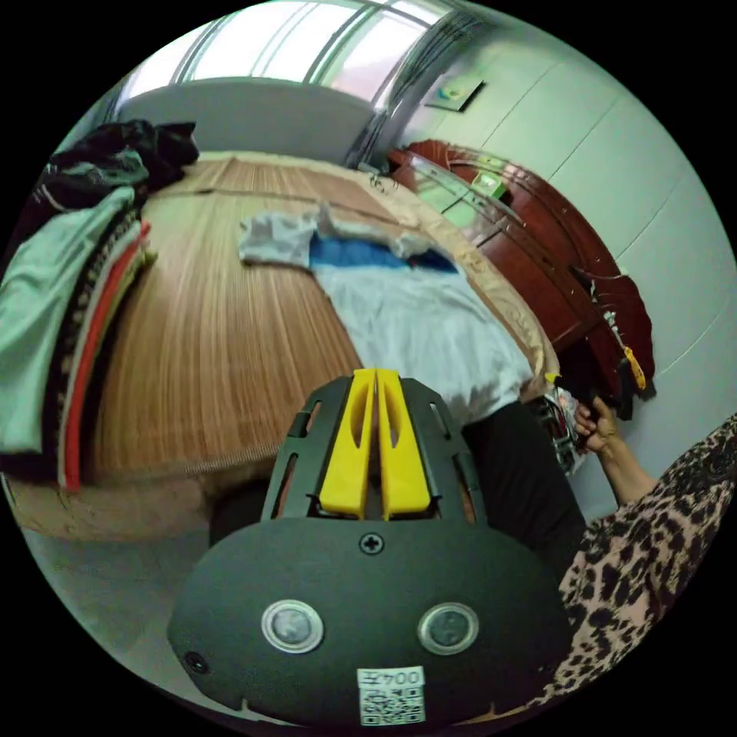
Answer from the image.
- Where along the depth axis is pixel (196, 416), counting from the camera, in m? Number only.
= 0.284
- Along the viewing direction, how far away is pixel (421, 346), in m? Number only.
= 0.610
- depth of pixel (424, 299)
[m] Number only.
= 0.775
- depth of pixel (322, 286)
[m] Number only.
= 0.585
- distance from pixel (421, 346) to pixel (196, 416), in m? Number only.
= 0.562
